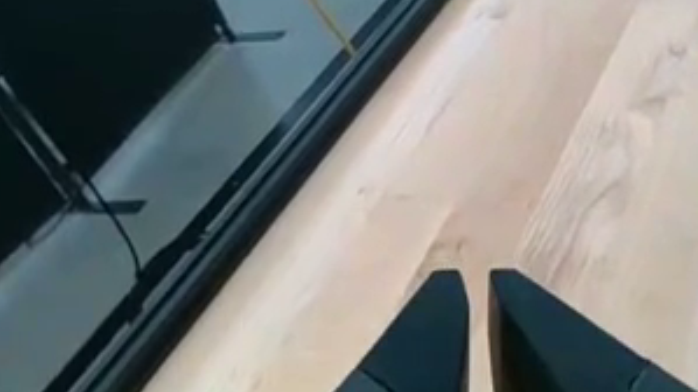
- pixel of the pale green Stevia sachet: not in frame
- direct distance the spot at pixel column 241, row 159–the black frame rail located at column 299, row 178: 5 feet
